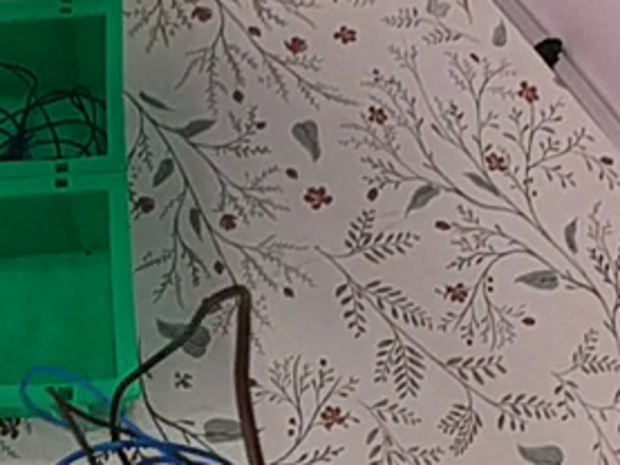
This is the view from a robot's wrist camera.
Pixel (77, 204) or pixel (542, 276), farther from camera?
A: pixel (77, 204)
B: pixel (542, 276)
B: pixel (542, 276)
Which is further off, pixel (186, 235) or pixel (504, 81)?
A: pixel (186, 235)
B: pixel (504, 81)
B: pixel (504, 81)
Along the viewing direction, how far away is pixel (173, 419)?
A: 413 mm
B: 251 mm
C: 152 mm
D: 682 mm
A: 413 mm
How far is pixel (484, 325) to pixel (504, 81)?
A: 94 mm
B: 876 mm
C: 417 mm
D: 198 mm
D: 198 mm
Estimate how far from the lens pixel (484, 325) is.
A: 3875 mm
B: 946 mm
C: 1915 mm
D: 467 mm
D: 467 mm
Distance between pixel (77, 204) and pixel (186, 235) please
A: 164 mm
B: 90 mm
B: 90 mm
